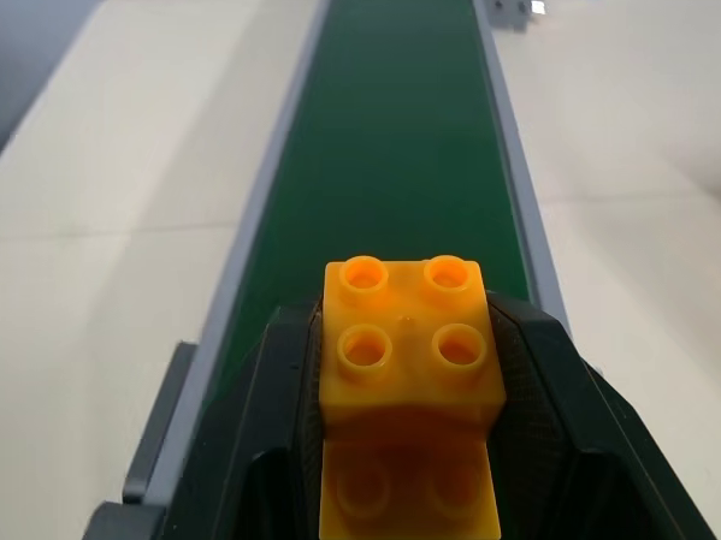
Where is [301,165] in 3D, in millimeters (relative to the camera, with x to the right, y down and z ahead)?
(-20, -36, 161)

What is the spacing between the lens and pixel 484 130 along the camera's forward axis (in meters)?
0.175

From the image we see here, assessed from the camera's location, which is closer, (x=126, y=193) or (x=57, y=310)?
(x=57, y=310)

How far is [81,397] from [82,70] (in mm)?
295

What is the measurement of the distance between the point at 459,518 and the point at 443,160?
11.7cm

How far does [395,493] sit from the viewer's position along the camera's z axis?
0.262 ft

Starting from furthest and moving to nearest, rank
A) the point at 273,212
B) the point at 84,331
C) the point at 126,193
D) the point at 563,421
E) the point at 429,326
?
1. the point at 126,193
2. the point at 84,331
3. the point at 273,212
4. the point at 429,326
5. the point at 563,421

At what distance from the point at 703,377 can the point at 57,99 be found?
422 mm

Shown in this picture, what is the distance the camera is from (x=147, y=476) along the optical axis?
87mm

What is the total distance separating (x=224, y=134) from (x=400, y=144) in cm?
17.9

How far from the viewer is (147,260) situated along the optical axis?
237 millimetres

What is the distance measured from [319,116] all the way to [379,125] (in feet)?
0.077

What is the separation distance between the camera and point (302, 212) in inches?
5.66

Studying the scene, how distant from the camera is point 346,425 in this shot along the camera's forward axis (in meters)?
0.079

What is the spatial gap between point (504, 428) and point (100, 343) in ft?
0.610

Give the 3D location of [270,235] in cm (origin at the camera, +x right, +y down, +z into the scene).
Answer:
(-2.5, -1.0, 13.4)

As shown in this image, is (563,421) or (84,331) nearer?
(563,421)

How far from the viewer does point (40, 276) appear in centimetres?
22.7

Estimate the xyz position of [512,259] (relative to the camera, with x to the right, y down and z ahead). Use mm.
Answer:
(39, -3, 124)

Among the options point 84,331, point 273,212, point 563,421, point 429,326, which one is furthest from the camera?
point 84,331

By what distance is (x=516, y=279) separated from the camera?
11.4 centimetres

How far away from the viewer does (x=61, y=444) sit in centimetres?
17.4
